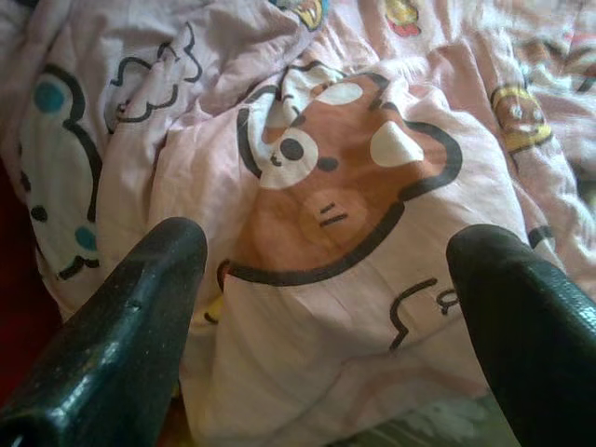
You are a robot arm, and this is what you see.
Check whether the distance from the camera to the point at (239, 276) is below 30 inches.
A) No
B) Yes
B
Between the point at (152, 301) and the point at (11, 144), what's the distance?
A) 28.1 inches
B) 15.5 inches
B
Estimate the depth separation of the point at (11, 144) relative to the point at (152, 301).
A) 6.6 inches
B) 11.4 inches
B
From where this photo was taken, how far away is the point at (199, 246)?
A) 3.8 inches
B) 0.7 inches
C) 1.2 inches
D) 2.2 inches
A
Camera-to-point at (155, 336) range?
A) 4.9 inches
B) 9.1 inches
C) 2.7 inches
C
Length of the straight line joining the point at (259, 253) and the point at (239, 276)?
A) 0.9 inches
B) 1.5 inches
A
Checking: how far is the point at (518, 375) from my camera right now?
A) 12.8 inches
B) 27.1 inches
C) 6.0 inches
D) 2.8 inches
D
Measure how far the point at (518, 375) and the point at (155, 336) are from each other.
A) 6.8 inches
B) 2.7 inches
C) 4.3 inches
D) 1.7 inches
B
